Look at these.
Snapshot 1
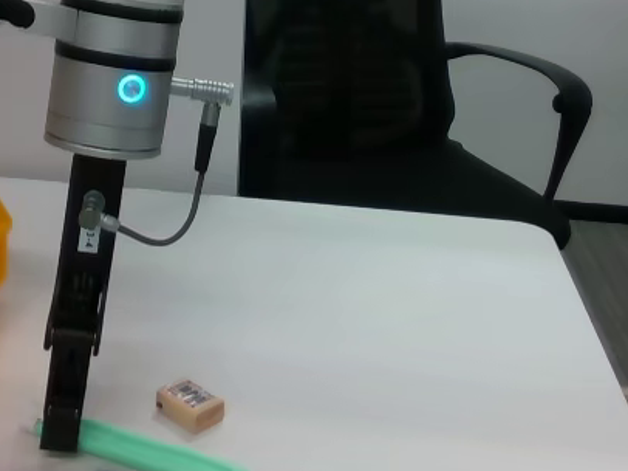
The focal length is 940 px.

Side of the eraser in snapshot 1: left.
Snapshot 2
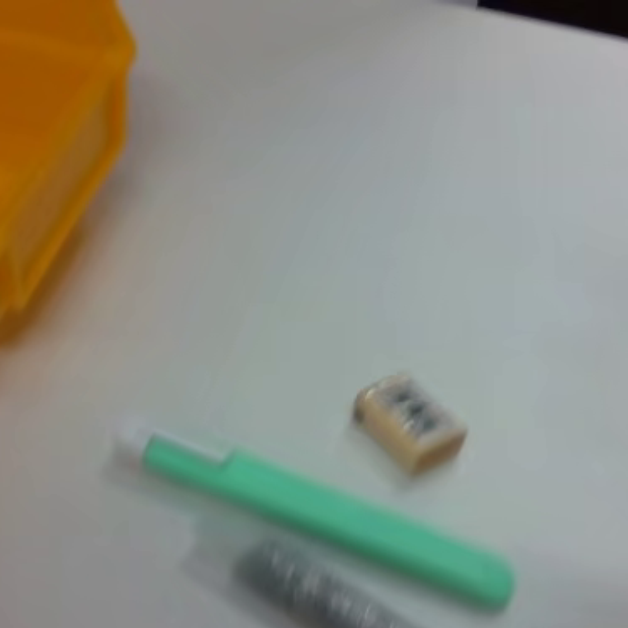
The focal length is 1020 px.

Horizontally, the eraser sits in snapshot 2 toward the right.
